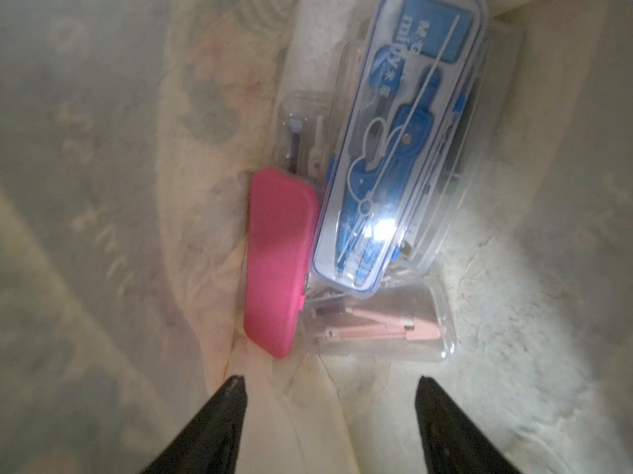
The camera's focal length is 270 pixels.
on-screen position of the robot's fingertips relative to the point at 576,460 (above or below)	above
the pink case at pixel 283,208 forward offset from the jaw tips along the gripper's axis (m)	0.101
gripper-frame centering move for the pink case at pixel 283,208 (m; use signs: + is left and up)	[0.037, 0.026]
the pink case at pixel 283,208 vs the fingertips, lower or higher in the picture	higher
